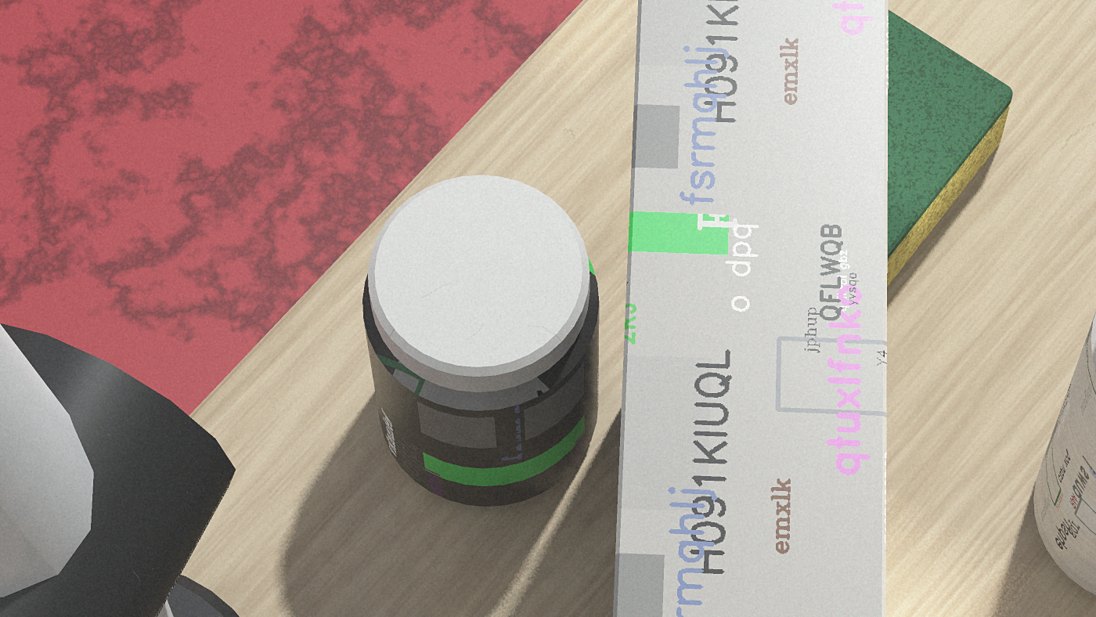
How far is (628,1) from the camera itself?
102.5 cm

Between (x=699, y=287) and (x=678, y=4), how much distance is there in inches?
2.55

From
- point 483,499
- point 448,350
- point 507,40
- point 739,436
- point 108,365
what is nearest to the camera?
point 739,436

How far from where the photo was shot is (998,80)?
97.4 centimetres

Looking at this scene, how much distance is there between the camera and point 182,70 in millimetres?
1701

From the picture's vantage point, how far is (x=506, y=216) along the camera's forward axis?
881 mm

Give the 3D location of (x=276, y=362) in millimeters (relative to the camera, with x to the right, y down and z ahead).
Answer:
(-83, 17, 974)

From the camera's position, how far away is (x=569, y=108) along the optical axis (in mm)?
1009

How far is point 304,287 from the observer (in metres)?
1.648

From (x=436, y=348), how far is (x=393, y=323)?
0.046 feet

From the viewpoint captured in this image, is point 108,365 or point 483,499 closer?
point 108,365

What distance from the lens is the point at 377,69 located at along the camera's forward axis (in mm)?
1700

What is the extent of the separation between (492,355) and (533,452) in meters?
0.061

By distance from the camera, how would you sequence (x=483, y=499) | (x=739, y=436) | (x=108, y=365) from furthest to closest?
(x=483, y=499), (x=108, y=365), (x=739, y=436)

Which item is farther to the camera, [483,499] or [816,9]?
[483,499]

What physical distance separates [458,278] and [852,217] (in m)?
0.248

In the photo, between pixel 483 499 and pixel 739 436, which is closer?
pixel 739 436

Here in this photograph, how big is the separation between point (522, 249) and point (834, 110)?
0.236 metres

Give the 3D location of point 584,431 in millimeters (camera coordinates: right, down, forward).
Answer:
(11, 36, 938)

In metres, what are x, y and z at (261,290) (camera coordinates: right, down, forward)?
(-0.148, -0.010, 1.648)

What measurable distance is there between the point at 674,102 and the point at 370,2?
1.078 m

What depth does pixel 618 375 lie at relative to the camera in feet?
3.187

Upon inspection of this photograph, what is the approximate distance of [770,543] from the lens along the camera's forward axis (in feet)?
2.012
